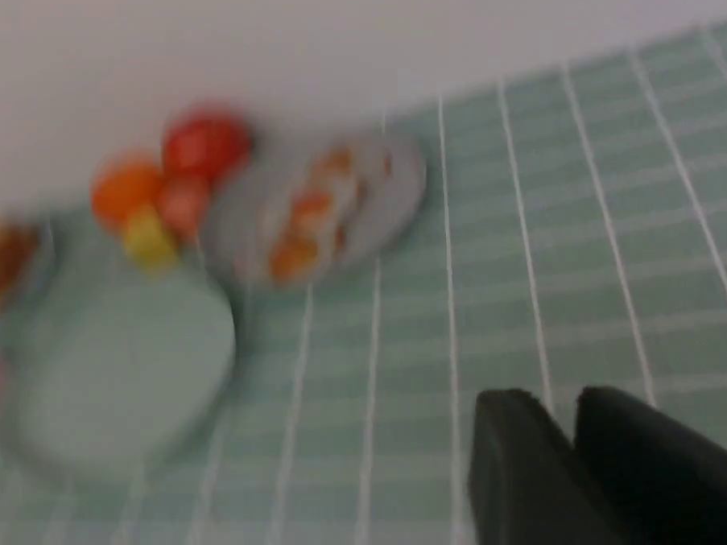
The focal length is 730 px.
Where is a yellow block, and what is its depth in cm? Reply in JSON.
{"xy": [148, 241], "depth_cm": 58.8}
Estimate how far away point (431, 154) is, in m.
0.568
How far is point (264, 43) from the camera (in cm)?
59.8
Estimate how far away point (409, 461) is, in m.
0.394
